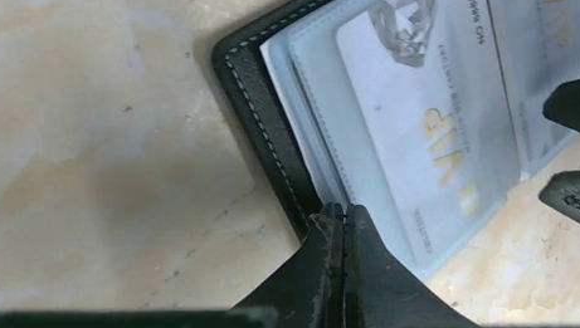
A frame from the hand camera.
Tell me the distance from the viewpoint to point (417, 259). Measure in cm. 16.9 centimeters
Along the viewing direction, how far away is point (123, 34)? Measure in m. 0.119 meters
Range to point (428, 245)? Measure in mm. 170 millimeters
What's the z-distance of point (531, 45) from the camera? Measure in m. 0.175 meters
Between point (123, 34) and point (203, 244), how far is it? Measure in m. 0.056 meters
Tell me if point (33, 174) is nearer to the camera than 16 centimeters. Yes
